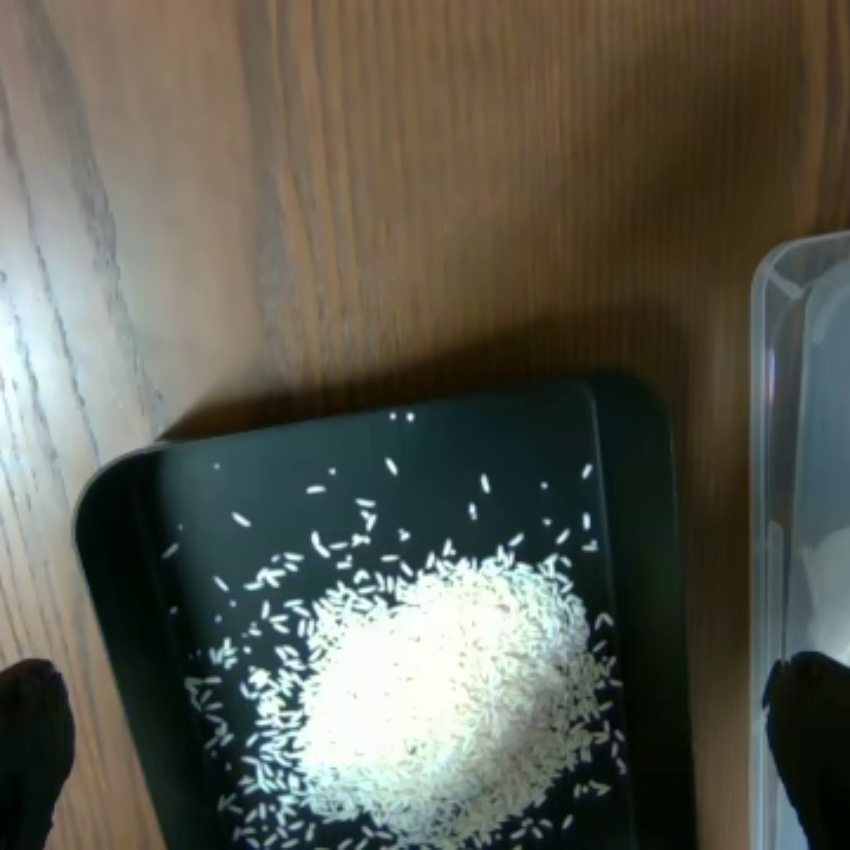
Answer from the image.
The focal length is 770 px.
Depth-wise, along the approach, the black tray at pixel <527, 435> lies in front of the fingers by 180 millimetres.
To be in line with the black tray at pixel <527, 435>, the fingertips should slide 41 millimetres right.
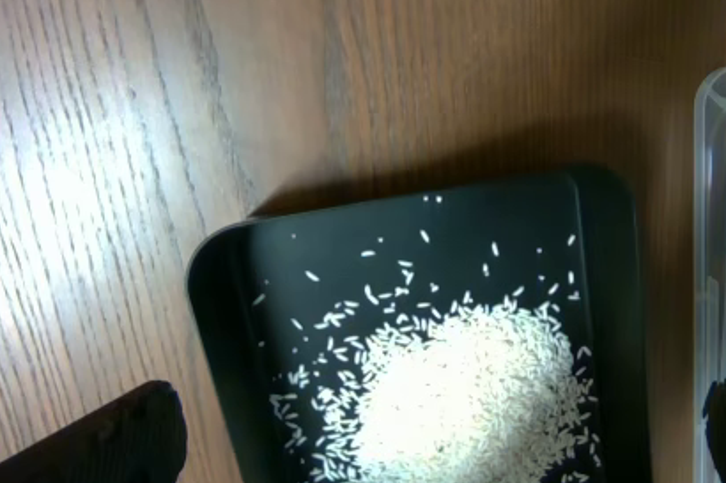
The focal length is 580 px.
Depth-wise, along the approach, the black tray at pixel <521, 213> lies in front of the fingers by 179 millimetres.
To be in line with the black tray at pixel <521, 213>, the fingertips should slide 38 millimetres right.
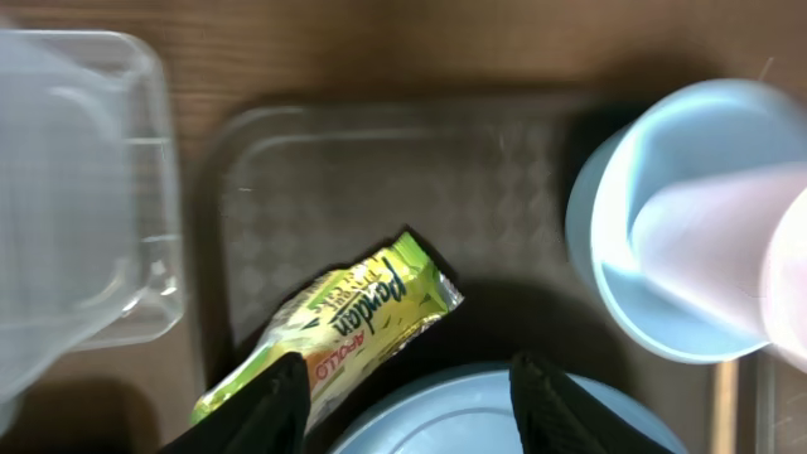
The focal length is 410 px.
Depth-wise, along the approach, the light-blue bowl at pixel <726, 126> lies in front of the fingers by 119 millimetres.
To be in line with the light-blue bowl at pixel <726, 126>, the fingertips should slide 149 millimetres right.
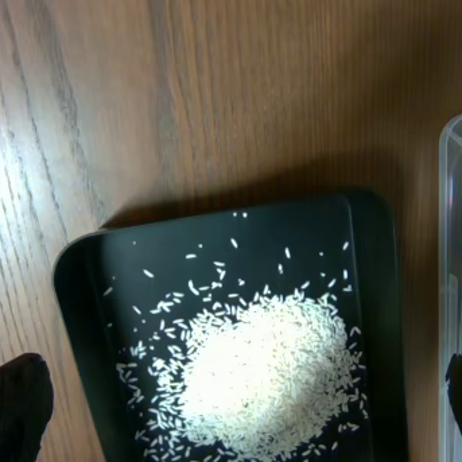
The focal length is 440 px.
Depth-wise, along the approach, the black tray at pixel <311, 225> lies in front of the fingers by 180 millimetres.
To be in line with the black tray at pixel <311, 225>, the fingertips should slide 41 millimetres right.
